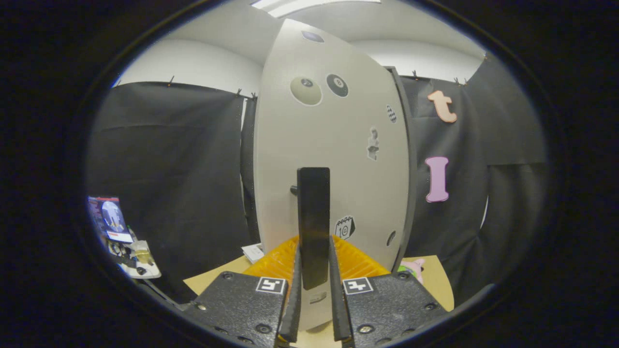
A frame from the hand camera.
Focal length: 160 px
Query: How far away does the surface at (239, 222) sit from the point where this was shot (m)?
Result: 1.133 m
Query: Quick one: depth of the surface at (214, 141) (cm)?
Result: 95.4 cm
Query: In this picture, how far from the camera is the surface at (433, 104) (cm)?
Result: 71.6 cm
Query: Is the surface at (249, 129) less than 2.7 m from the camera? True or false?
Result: True
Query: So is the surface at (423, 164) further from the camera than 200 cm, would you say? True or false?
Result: False
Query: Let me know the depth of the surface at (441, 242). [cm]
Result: 74.9 cm
